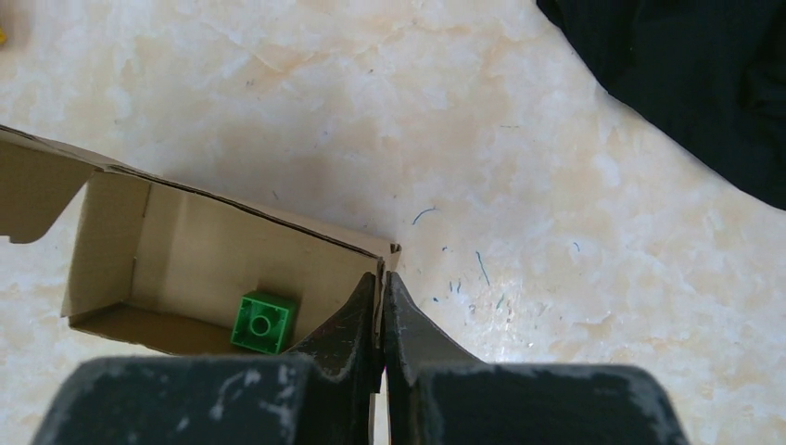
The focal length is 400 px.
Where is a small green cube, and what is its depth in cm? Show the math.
Pixel: (266, 312)
Edge pixels: (237, 315), (291, 330)
Size in pixels = sqrt((291 - 237)^2 + (330 - 315)^2) = 56 px
Actual size: about 3.5 cm
Depth = focal length * actual size / size in pixels = 400 * 3.5 / 56 = 25.0 cm
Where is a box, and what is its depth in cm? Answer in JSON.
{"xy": [181, 247], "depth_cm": 27.3}
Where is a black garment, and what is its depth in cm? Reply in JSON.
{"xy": [683, 56], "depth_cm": 24.9}
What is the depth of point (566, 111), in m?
0.278
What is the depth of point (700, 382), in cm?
26.8
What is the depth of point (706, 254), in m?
0.271
